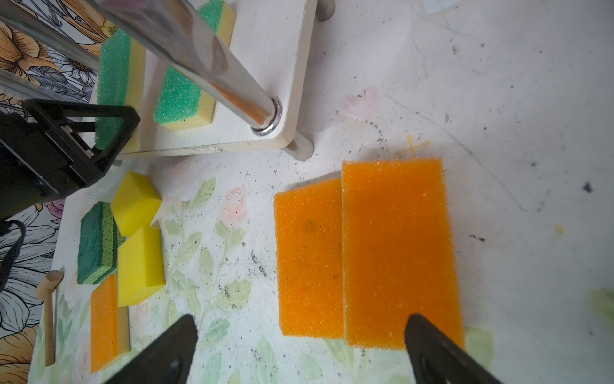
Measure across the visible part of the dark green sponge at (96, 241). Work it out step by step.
Real size ≈ 12.3 cm
Edge pixels: (96, 203), (96, 280)
Size in pixels = 280 − 203 = 77 px
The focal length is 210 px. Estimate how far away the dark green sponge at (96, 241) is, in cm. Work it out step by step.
Distance from the camera = focal length × real size ÷ size in pixels = 210 × 12.3 ÷ 77 = 33.5 cm
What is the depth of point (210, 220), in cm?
27.9
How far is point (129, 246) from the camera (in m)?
0.319
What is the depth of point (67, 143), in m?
0.174
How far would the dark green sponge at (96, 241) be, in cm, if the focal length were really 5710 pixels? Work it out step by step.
Distance from the camera = focal length × real size ÷ size in pixels = 5710 × 12.3 ÷ 77 = 912.1 cm
